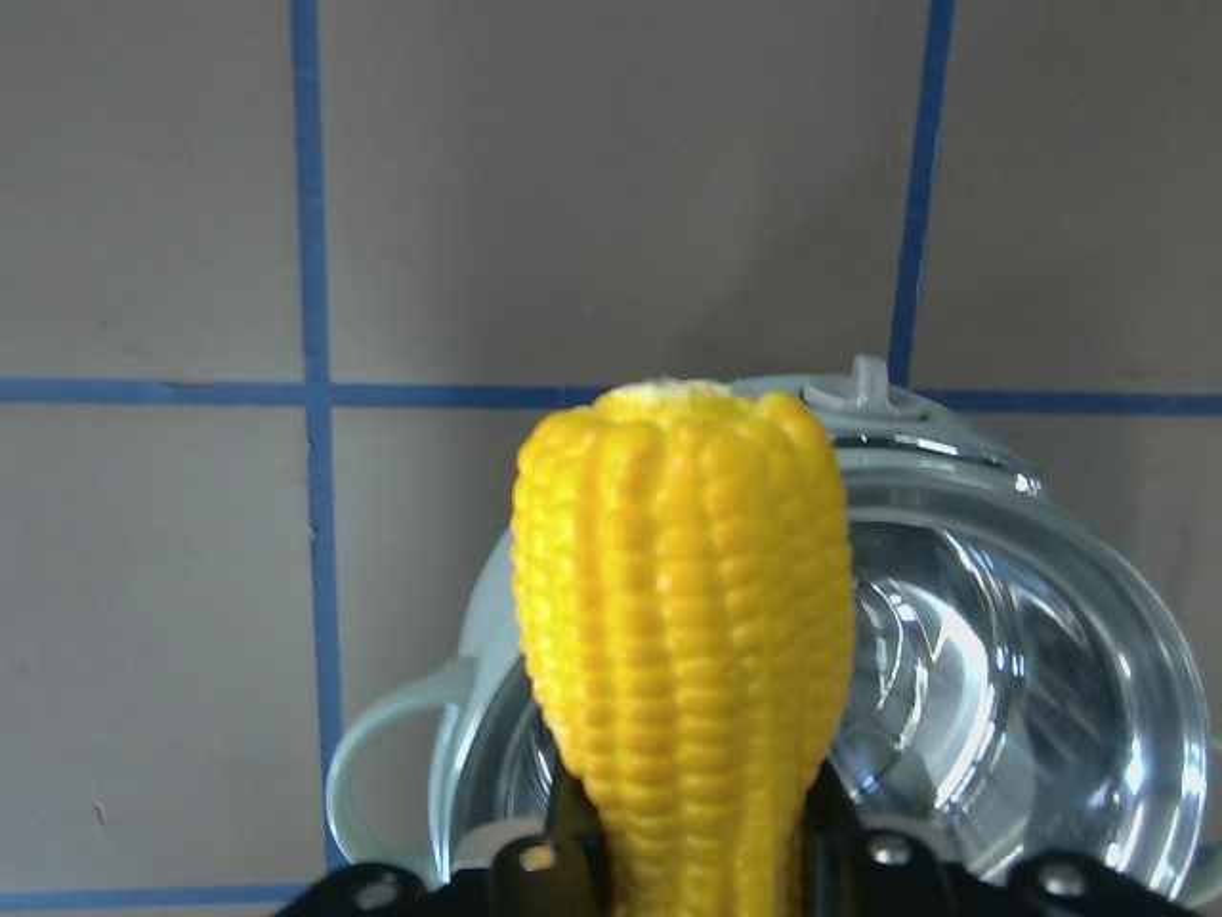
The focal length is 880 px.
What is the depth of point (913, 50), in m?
0.343
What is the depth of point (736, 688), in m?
0.120
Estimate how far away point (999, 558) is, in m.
0.273
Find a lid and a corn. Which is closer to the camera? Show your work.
Lid: at (1024, 717), depth ≈ 33.1 cm
Corn: at (684, 583), depth ≈ 11.7 cm
Depths: 11.7 < 33.1
Answer: corn
